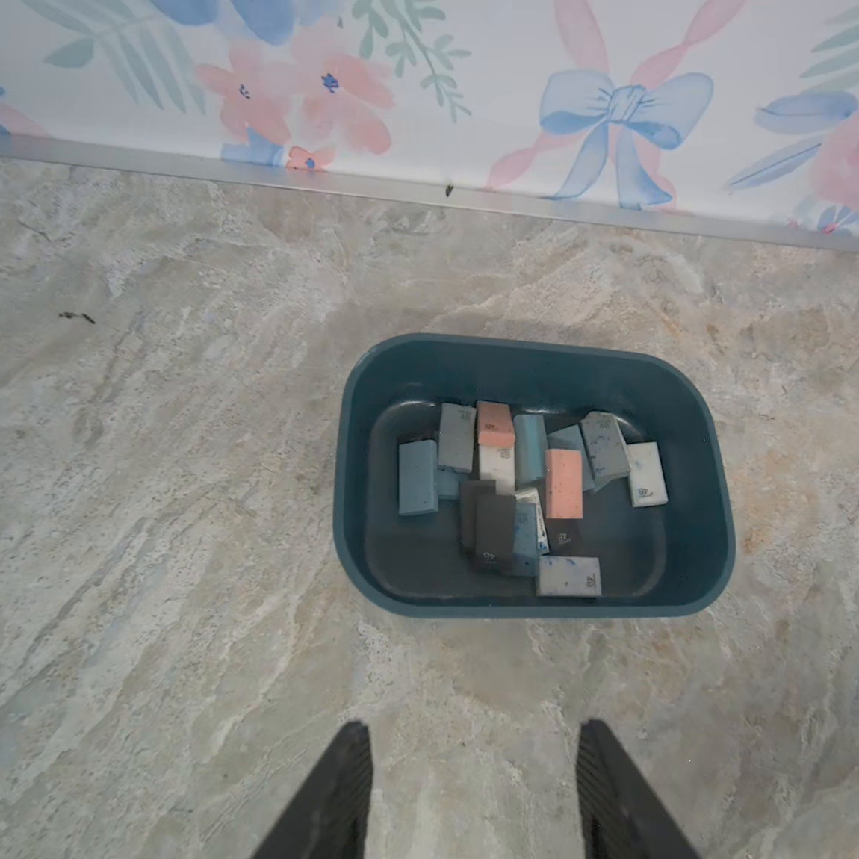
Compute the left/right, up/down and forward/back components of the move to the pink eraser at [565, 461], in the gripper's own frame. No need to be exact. right 6 cm / down 7 cm / forward 24 cm
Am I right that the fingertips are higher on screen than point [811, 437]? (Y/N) N
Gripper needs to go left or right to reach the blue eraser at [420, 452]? left
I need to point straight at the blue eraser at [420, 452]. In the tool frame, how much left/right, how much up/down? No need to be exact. left 4 cm / down 6 cm
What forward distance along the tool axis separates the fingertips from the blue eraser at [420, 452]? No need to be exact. about 23 cm
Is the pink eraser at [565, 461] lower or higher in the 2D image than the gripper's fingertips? higher
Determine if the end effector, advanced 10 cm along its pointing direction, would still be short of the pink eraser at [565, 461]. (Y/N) Y
